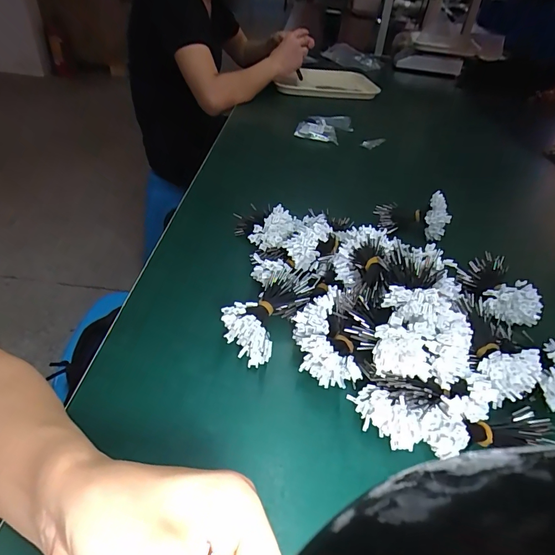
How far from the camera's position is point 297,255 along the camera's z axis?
39.9 centimetres

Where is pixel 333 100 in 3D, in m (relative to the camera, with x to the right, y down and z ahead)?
(0.148, -0.470, 1.019)

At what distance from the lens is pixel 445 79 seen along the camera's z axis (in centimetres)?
137.9

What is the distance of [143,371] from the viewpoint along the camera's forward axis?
321 mm

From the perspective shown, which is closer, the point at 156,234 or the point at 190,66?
the point at 190,66

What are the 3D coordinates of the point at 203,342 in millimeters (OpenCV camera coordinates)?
(-68, 60, 351)

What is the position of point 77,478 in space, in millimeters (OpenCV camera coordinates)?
(-86, 87, 165)

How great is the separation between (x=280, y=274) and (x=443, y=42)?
4.025 feet

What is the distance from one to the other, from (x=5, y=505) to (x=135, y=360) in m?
0.139

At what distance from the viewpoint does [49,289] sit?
1450 mm

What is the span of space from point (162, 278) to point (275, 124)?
24.65 inches

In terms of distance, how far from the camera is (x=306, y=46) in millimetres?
1022

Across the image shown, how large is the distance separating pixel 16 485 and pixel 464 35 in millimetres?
1771

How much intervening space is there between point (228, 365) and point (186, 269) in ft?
0.498

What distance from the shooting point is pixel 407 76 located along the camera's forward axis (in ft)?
4.800

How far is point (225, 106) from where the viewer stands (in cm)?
90.0

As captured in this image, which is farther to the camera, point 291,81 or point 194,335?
point 291,81

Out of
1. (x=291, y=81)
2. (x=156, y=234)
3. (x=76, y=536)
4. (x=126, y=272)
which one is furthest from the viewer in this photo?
(x=126, y=272)

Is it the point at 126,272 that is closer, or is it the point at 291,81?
the point at 291,81

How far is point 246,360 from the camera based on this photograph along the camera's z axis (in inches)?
13.12

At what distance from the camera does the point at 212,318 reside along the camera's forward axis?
1.233 ft

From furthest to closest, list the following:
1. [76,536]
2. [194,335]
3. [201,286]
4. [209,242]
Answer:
1. [209,242]
2. [201,286]
3. [194,335]
4. [76,536]

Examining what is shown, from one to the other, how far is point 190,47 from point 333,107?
1.320ft
